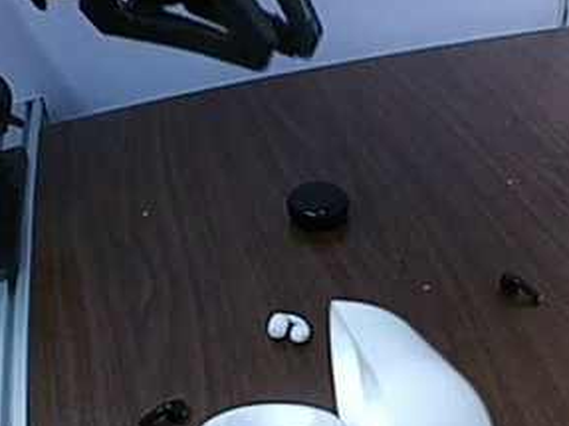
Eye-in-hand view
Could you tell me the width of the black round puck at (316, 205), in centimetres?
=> Probably around 4.7 centimetres.
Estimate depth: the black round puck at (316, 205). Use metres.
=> About 0.533 metres from the camera.
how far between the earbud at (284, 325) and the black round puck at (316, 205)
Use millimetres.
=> roughly 124 millimetres
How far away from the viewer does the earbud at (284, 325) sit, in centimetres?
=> Close to 44.4 centimetres.
